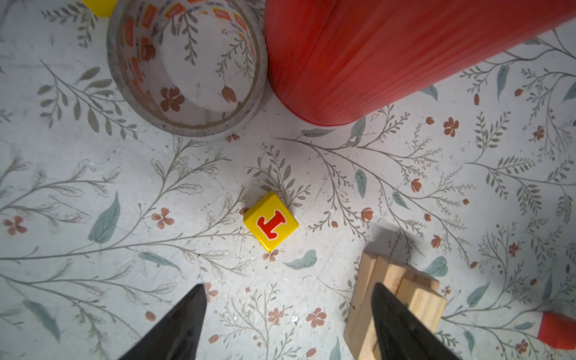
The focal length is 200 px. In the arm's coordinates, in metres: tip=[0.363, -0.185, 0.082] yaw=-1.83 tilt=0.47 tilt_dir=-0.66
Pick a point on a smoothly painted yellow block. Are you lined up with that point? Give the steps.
Smoothly painted yellow block: at (268, 219)
Where the gripper would land: (272, 253)
Offset right in the image ≈ -0.003 m
Offset up in the image ≈ 0.023 m
Image right, in the arm's axes = (cos(yaw), sin(yaw)) = (cos(-1.83), sin(-1.83)) = (-0.256, -0.967)
Image up, in the arm's axes = (-sin(yaw), cos(yaw)) = (0.967, -0.256)
Move = offset right × image right + offset up × image up = -0.003 × (-0.256, -0.967) + 0.023 × (0.967, -0.256) = (0.023, -0.003) m
New position = tip + move = (0.363, -0.185) + (0.023, -0.003) = (0.386, -0.188) m
Length of the move = √(0.023² + (-0.003)²) = 0.023 m
Lined up (within 0.02 m)? 0.023 ≥ 0.02, so no
